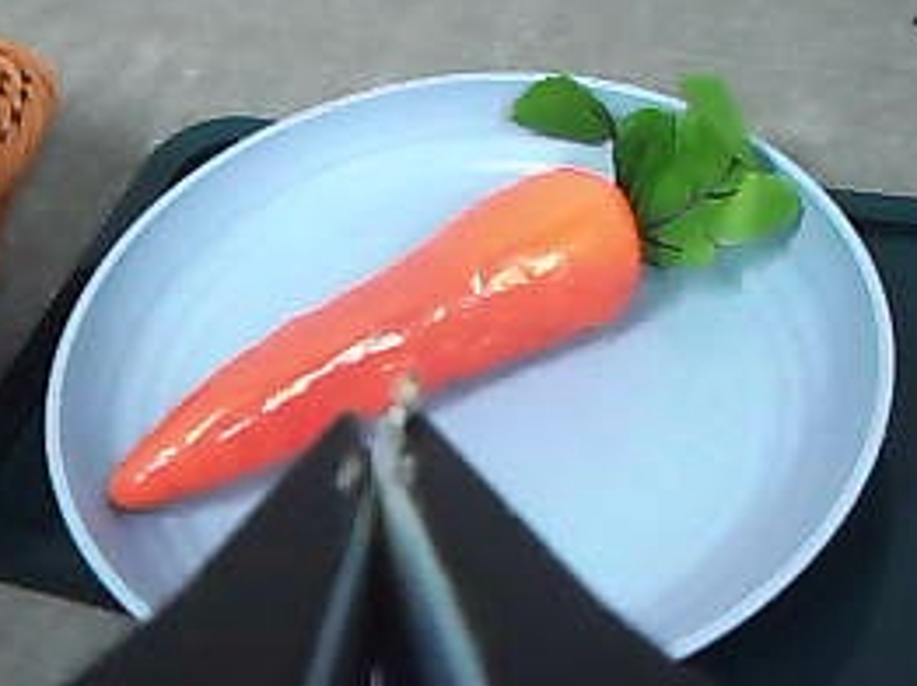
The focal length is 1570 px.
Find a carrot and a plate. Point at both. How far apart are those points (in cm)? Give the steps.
Carrot: at (533, 267), depth ~ 37.1 cm
Plate: at (687, 449), depth ~ 36.5 cm
Offset across the image ~ 5.4 cm
Depth offset = 37.1 - 36.5 = 0.6 cm
Distance = sqrt(offset across the image**2 + depth offset**2) = sqrt(5.4**2 + 0.6**2) = 5.4 cm
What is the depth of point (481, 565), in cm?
9.9
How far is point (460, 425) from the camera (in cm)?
38.0
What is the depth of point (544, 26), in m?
0.504
